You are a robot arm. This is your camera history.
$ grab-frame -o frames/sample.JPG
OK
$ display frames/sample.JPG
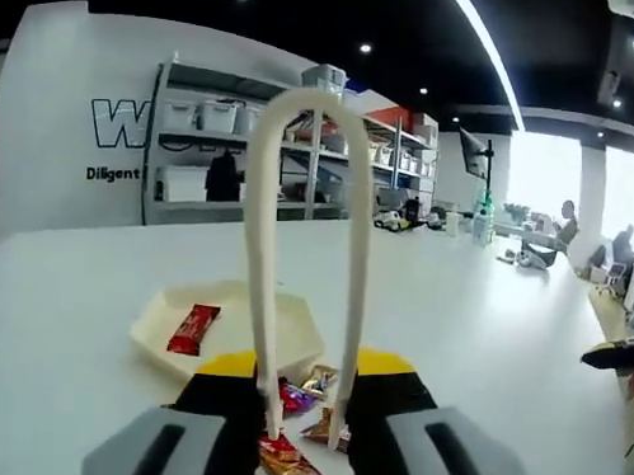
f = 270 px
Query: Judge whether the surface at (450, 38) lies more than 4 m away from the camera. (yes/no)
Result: No
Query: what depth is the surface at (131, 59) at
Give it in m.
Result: 1.580 m
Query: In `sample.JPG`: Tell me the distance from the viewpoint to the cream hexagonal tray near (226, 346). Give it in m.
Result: 0.261 m
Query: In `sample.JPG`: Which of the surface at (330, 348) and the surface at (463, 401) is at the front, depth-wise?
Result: The surface at (463, 401)
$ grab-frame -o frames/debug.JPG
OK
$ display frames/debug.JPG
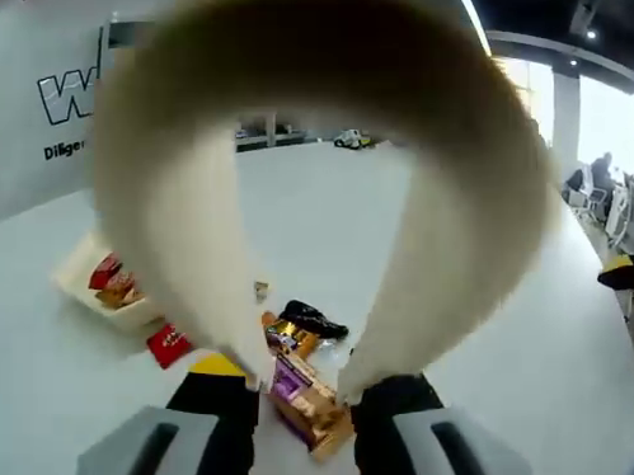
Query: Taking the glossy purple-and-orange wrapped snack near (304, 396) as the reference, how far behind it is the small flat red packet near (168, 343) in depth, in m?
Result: 0.036 m
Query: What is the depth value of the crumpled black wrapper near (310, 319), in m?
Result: 0.177 m
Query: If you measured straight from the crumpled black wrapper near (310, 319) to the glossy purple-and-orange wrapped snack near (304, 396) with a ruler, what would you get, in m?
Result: 0.069 m
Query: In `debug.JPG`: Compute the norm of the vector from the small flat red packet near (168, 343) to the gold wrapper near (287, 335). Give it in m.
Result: 0.081 m
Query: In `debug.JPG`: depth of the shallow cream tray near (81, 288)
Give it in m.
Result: 0.176 m
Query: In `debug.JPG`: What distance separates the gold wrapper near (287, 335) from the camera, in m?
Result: 0.162 m
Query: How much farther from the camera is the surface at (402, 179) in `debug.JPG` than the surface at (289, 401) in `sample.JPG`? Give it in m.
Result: 0.412 m
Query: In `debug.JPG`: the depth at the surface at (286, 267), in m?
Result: 0.256 m
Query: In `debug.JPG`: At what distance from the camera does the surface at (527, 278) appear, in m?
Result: 0.227 m
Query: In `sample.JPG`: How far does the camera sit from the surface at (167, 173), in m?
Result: 1.790 m
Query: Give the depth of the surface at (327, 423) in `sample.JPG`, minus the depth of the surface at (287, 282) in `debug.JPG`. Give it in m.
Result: -0.070 m
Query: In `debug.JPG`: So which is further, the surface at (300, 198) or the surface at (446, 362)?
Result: The surface at (300, 198)
